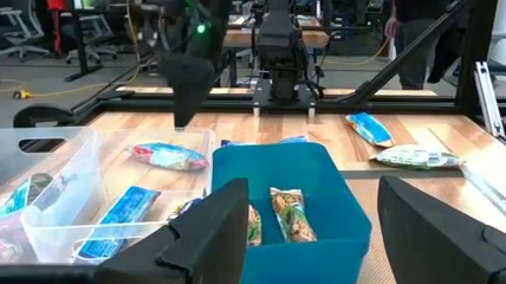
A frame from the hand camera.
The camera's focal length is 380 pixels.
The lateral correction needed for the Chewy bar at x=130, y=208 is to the left.
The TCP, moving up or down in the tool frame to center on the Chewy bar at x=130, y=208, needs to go 15.3 cm down.
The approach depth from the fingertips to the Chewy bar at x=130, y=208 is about 24.1 cm.
